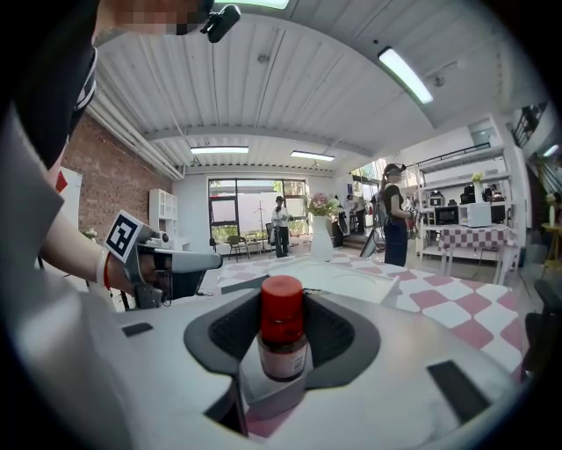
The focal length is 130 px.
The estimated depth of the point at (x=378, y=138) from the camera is 259 centimeters.
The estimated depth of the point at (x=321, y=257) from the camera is 57 centimeters.
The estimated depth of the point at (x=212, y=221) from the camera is 416 centimeters.
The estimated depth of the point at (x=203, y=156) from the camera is 316 centimeters.
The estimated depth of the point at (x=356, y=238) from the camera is 391 centimeters.
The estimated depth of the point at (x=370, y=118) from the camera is 190 centimeters.
